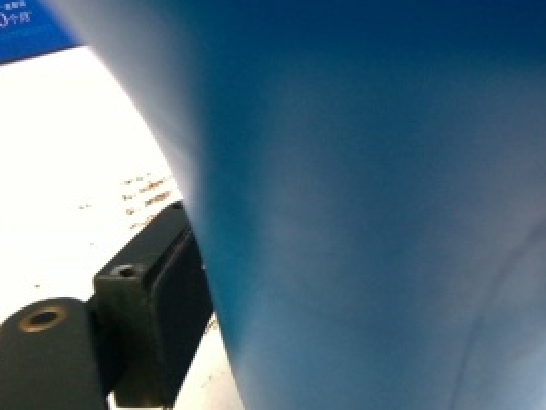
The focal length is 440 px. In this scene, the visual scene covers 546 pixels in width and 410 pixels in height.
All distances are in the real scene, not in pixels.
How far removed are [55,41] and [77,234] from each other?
0.220 m

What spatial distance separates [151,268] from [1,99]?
30.5 centimetres

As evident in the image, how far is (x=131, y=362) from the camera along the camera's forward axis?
0.077 m

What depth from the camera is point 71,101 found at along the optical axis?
30.6cm

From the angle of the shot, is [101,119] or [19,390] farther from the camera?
[101,119]

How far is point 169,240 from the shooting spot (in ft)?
0.275

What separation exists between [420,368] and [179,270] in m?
0.045

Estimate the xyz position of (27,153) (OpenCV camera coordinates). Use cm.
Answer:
(-13.8, -2.9, 26.7)

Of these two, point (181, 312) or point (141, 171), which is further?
point (141, 171)

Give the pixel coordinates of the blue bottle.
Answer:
[410, 203]

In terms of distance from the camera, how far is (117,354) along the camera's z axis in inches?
2.96

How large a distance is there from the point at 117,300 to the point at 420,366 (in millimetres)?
48

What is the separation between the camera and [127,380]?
0.256 ft

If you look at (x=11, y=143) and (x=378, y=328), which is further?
(x=11, y=143)

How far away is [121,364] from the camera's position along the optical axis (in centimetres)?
7.6

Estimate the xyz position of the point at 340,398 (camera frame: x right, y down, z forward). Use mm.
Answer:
(11, 30, 67)

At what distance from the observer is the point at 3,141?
0.280m

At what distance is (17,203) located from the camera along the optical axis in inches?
9.26
